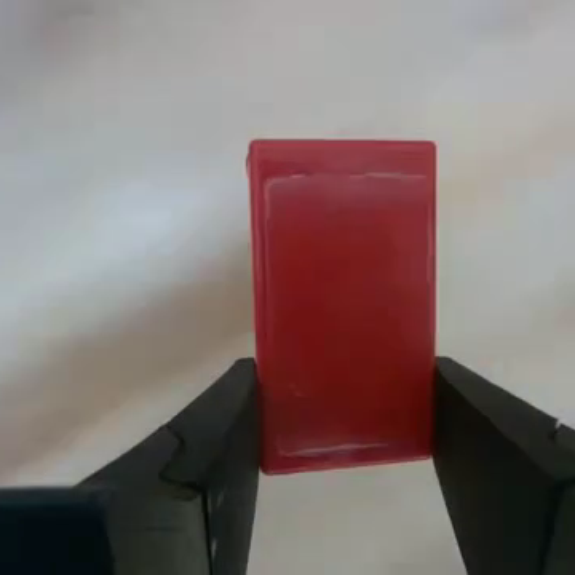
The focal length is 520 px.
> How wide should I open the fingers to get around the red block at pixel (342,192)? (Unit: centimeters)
3.3 centimeters
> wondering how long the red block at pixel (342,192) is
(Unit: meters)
0.061 meters
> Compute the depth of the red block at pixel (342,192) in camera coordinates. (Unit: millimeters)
94 millimeters
